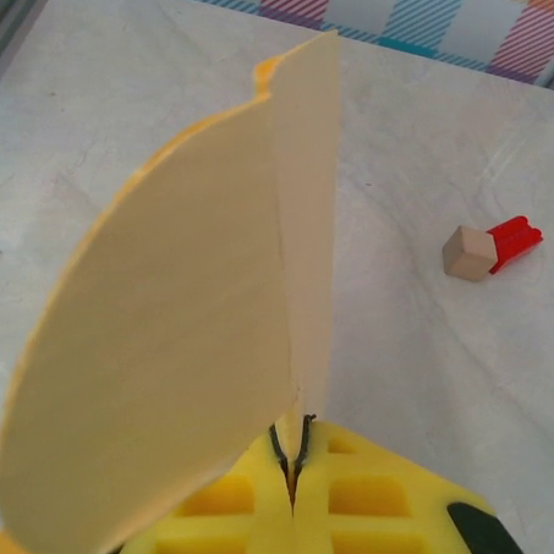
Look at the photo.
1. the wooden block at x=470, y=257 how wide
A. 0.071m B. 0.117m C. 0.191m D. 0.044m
D.
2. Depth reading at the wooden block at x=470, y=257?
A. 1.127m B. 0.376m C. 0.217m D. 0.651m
B.
